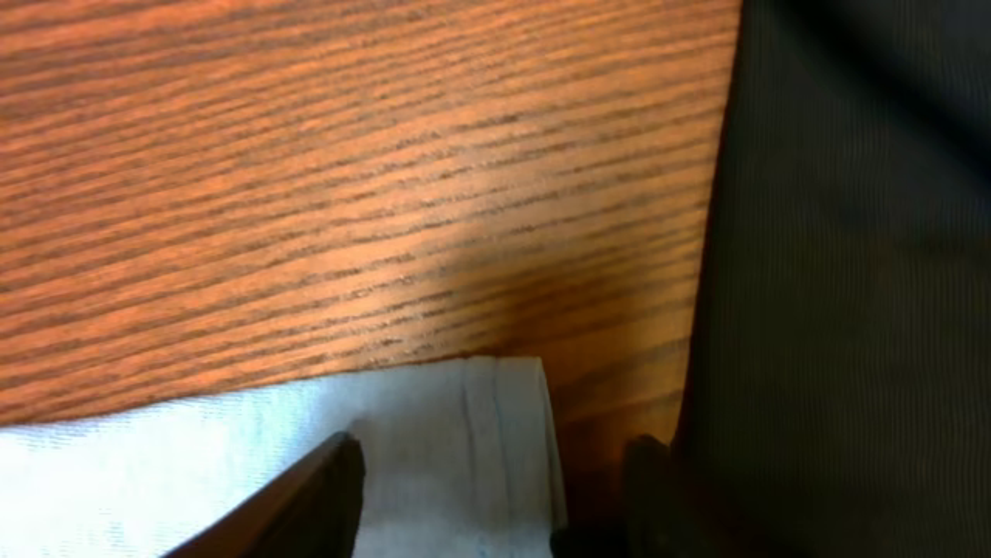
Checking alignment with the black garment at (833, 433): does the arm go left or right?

Right

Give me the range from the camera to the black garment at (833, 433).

3.9in

